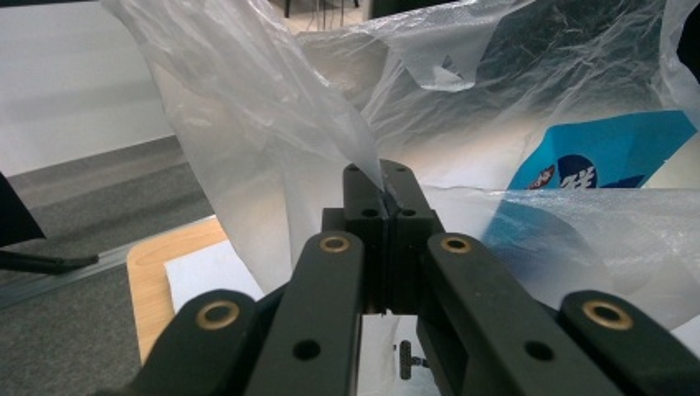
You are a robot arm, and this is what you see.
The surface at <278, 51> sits 0.11 meters from the camera.
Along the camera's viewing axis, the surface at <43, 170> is 1.43 meters out.
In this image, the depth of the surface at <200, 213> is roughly 1.40 meters.
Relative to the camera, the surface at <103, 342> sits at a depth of 1.00 meters.
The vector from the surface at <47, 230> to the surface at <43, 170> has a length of 0.30 meters.
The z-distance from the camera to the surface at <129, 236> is 1.29 meters.
